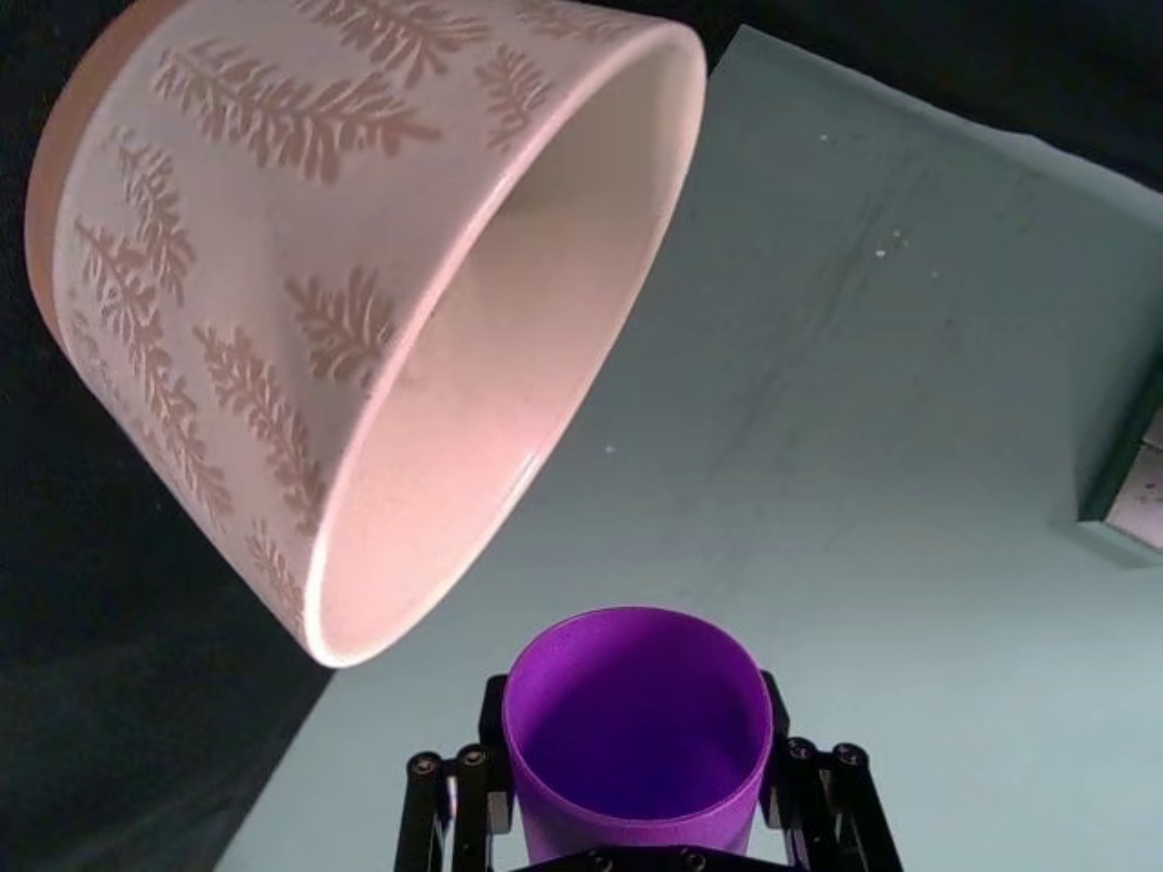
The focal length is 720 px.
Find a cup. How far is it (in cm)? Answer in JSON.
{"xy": [340, 237], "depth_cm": 8.5}
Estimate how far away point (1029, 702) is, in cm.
66.7
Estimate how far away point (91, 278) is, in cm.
10.5
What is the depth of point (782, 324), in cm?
72.9
